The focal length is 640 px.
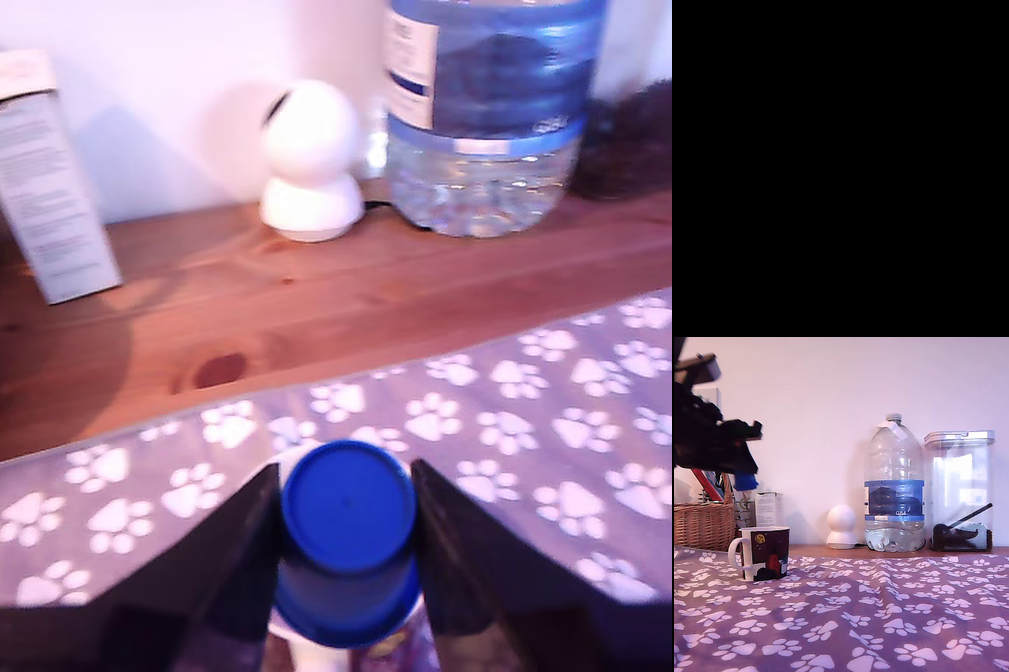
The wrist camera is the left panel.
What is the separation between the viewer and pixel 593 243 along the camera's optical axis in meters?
0.493

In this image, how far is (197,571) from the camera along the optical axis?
88 millimetres

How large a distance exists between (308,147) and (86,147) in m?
0.188

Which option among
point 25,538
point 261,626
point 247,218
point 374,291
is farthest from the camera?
point 247,218

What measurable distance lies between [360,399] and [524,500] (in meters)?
0.105

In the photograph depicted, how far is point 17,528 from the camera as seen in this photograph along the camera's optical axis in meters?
0.316

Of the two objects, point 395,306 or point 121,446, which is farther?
point 395,306

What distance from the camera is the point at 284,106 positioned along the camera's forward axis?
444 millimetres

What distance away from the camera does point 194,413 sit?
0.370 meters

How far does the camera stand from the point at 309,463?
119 mm

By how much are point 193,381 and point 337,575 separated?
29.8 cm

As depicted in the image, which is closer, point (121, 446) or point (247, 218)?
point (121, 446)

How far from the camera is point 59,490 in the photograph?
332mm

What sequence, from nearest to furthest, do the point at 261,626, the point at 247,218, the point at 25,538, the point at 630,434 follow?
the point at 261,626
the point at 25,538
the point at 630,434
the point at 247,218

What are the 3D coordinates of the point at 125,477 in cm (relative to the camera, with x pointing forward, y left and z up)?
(33.8, 11.3, -7.6)

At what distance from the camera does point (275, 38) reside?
0.489 meters

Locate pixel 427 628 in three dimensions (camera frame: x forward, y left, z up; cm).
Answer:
(26.7, -3.8, -12.2)

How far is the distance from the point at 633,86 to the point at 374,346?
31.3cm

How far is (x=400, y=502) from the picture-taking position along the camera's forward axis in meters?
0.115

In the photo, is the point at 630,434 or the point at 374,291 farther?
the point at 374,291

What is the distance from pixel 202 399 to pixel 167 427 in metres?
0.029

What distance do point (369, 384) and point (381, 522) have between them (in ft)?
0.889

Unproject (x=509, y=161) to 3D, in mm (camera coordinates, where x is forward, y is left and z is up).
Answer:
(470, -126, 127)
